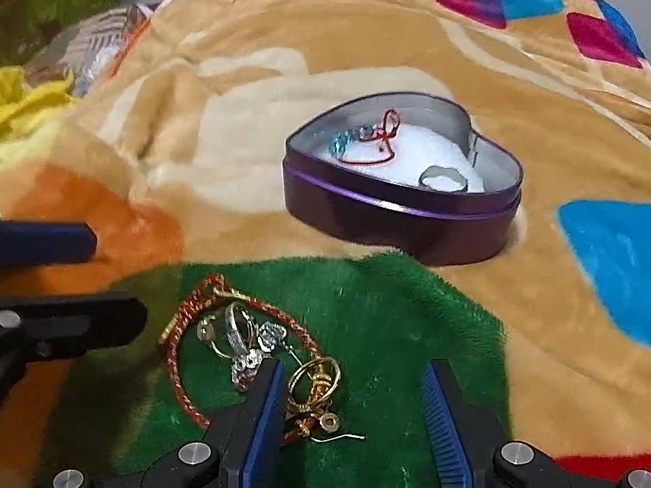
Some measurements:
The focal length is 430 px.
[request] Is the purple heart-shaped box at (441, 229) too wide for the jaws at an opening of 20 centimeters?
[A] No [B] Yes
[reply] A
[request] Would moving the purple heart-shaped box at (441, 229) left or right bring it to the horizontal centre of the image?
[A] right [B] left
[reply] B
